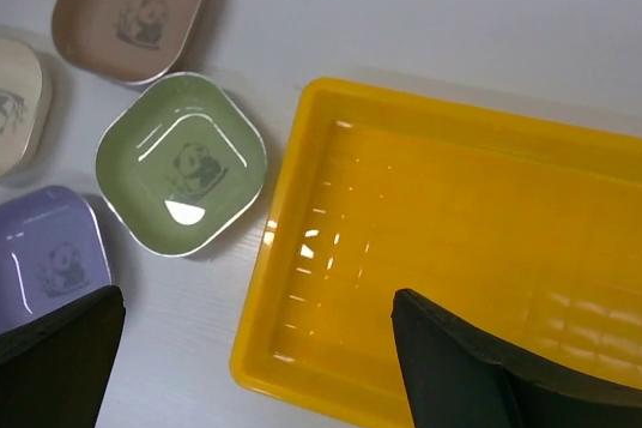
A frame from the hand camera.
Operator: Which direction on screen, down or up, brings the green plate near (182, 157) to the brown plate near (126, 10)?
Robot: Up.
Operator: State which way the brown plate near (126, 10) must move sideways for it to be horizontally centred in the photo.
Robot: Right.
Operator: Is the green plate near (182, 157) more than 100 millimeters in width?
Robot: Yes.
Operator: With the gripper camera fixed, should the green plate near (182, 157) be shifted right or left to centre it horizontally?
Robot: Right.
